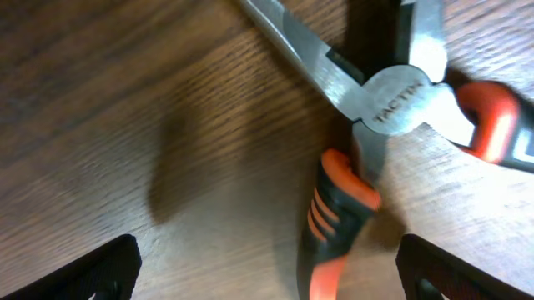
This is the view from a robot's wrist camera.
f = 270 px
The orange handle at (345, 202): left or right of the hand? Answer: right
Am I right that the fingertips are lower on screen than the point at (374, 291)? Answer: no
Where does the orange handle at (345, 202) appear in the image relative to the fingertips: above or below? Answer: above
